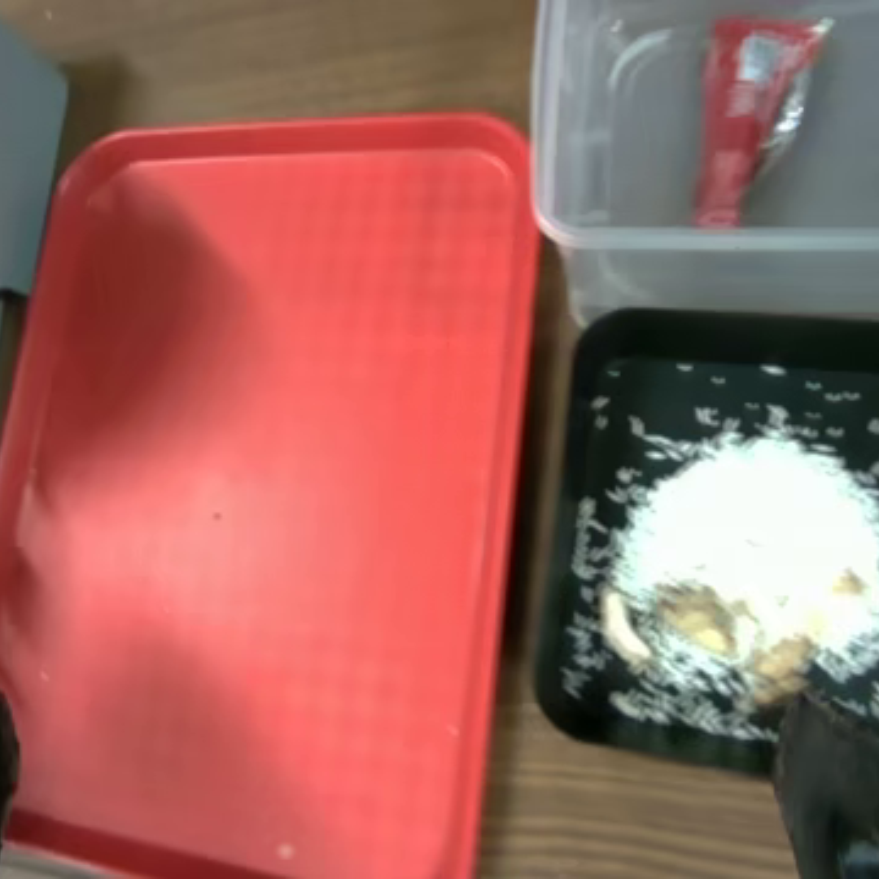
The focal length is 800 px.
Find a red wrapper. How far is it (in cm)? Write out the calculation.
Location: (750, 111)
Edges: (703, 112), (790, 129)
Size in the image = sqrt((790 - 703)^2 + (129 - 112)^2) = 89 px
Real size: about 4.0 cm
Distance from the camera = focal length * real size / size in the image = 800 * 4.0 / 89 = 36.0 cm
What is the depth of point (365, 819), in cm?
36.8
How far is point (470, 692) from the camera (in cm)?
36.6
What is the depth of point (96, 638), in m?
0.427
